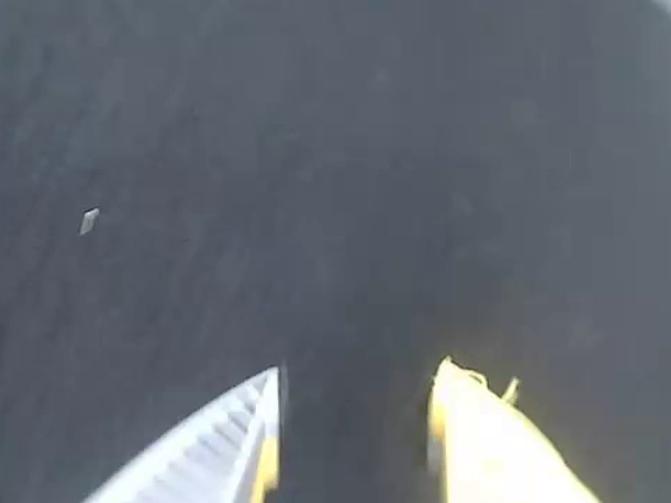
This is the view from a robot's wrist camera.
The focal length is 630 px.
depth to pixel (204, 465):
10 cm
pixel (11, 119) distance from pixel (204, 465):
14 cm
far object pixel (510, 169) vs pixel (11, 119):
Pixel (510, 169)
pixel (277, 136) camera range:
23 cm
pixel (642, 214) range from camera:
31 cm
